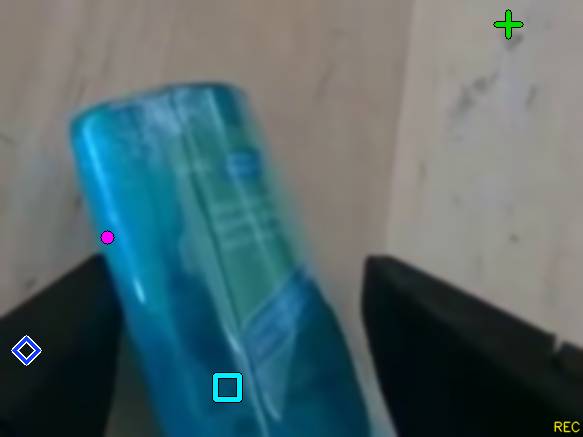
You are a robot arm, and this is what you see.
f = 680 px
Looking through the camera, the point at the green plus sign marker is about 13.0 centimetres away.
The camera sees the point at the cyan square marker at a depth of 8.0 centimetres.
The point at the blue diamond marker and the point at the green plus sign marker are 10.3 centimetres apart.
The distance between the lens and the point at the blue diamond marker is 7.0 centimetres.
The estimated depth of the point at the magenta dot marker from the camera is 8.1 centimetres.
